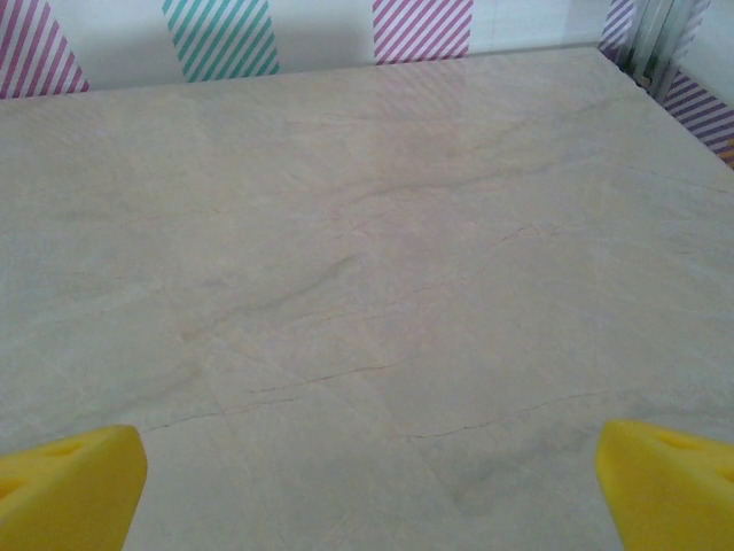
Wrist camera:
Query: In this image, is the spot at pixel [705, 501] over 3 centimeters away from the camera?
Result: yes
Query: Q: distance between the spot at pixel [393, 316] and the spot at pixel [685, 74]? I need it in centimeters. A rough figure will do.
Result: 38 centimeters
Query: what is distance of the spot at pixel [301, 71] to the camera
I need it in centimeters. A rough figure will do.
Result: 42 centimeters
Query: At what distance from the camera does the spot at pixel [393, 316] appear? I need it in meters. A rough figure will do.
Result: 0.22 meters
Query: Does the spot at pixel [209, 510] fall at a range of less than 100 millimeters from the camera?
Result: no
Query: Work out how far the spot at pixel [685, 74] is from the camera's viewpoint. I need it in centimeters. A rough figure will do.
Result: 40 centimeters
